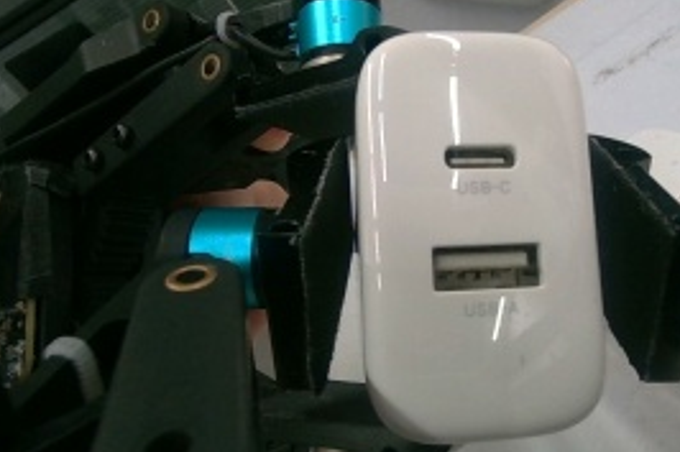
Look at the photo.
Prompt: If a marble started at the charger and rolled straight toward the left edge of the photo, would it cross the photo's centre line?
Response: Yes

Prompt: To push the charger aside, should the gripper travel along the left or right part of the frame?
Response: Right

